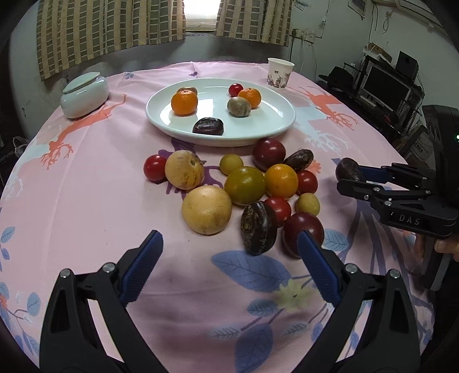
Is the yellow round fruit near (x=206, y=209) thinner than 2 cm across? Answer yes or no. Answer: no
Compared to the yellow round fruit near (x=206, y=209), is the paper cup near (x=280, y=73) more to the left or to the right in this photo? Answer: right
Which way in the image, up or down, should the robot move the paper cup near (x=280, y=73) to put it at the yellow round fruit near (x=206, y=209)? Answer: down
